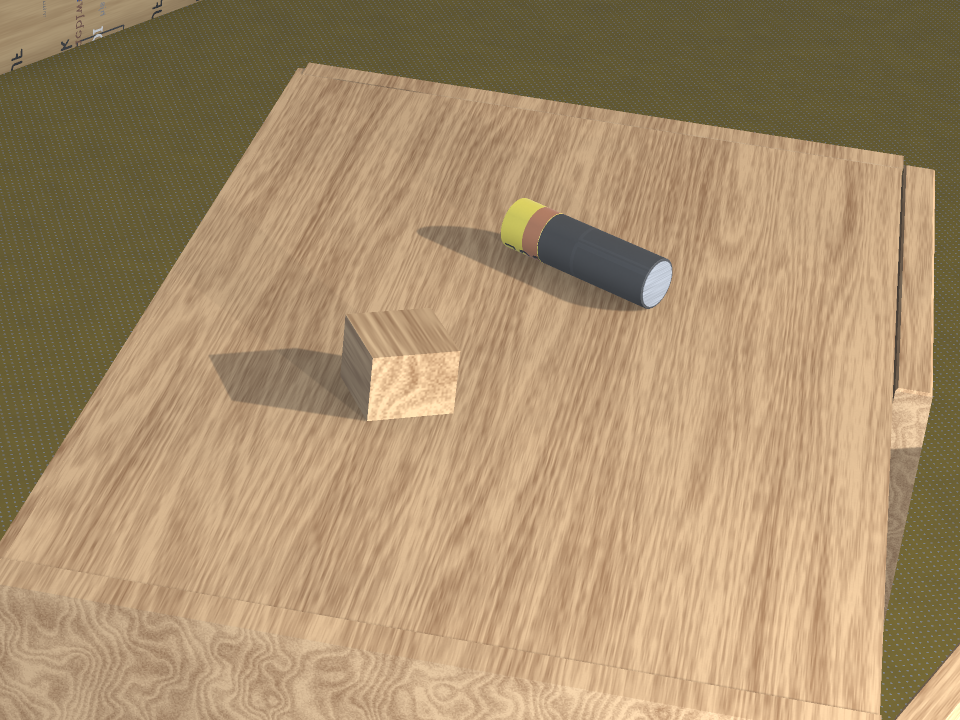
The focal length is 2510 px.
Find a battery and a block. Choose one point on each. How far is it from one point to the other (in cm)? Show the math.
Battery: pixel (587, 253), depth: about 98.0 cm
Block: pixel (399, 364), depth: about 87.4 cm
Offset across the image: about 8.2 cm
Depth offset = 98.0 - 87.4 = 10.6 cm
Straight-line distance = sqrt(offset across the image^2 + depth offset^2) = sqrt(8.2^2 + 10.6^2) = 13.4 cm
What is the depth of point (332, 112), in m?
1.115
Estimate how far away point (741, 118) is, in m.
4.645
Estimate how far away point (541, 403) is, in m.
0.904
